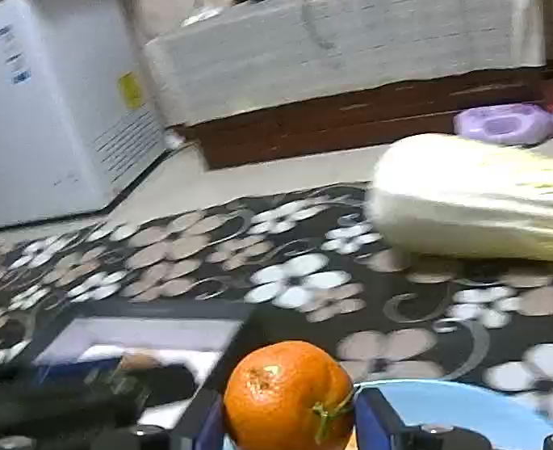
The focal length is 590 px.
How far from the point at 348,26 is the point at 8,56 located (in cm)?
110.0

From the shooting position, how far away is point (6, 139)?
1986 millimetres

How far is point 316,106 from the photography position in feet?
6.112

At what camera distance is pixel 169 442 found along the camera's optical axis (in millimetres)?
100

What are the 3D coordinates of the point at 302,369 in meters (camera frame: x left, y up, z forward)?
(-0.006, -0.033, 0.136)

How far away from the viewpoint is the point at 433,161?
0.400m

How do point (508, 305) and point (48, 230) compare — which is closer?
point (508, 305)

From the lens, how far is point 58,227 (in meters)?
2.074

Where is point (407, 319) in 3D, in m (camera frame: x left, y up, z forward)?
(-0.086, -0.061, 0.384)

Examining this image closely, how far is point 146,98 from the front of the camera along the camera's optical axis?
2.336 m

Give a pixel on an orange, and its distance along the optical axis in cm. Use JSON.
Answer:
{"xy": [289, 407], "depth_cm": 12.9}

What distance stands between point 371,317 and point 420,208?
8.1 cm

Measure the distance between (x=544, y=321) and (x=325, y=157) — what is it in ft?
5.229

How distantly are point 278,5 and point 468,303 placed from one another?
1559 mm

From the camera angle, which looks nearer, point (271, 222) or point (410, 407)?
point (410, 407)

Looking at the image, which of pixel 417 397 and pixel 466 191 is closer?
pixel 417 397

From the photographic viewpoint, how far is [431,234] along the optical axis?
0.406 m

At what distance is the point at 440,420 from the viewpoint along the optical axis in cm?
27.2
